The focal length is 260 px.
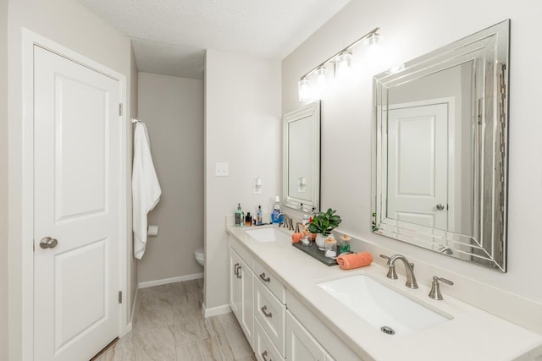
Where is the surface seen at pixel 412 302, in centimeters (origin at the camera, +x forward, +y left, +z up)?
(108, -59, -50)

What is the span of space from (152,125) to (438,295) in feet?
9.65

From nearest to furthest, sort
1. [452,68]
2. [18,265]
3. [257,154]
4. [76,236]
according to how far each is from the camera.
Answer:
[452,68]
[18,265]
[76,236]
[257,154]

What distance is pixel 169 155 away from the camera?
3000 millimetres

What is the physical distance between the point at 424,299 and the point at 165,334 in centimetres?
196

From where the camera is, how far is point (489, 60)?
964mm

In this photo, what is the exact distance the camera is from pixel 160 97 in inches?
116

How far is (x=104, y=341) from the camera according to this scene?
1.91 m

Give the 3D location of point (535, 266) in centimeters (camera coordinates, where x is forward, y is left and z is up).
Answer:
(86, -87, -28)

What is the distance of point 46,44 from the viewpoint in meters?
1.48

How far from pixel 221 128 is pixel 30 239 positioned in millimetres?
1482

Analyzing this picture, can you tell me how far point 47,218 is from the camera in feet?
4.99

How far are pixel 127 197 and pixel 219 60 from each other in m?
1.41

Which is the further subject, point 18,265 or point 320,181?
point 320,181

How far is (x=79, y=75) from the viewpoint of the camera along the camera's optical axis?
1.67 meters

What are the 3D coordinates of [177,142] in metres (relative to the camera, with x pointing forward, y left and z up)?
(3.03, 1.09, 0.44)

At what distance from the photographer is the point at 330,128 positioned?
6.04ft

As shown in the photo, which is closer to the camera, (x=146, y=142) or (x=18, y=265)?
(x=18, y=265)

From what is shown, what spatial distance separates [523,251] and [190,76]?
3.12 metres

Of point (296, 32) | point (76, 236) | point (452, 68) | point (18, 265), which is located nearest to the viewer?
point (452, 68)

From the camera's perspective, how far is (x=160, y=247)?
118 inches

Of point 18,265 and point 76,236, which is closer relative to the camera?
point 18,265

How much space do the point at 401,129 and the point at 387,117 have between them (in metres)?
0.12
